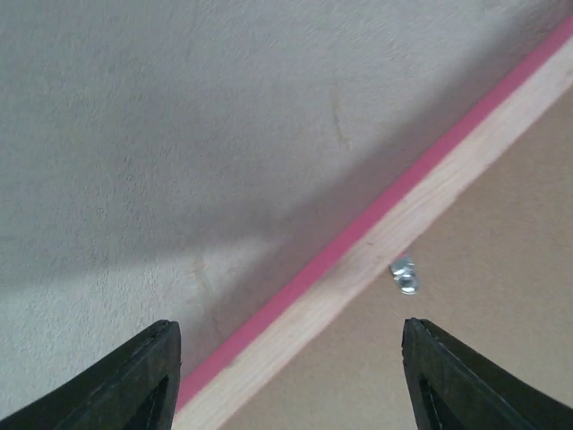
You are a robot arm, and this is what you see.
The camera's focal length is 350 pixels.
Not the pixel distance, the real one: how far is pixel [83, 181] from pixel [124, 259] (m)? 0.030
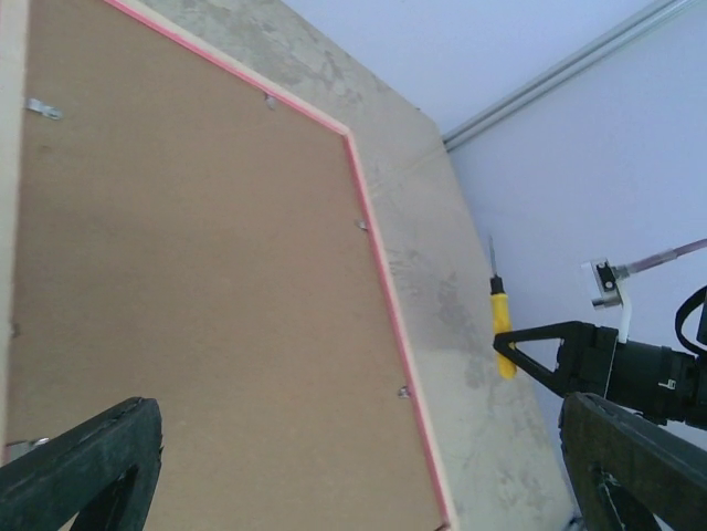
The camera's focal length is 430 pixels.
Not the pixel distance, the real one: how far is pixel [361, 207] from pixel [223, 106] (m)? 0.175
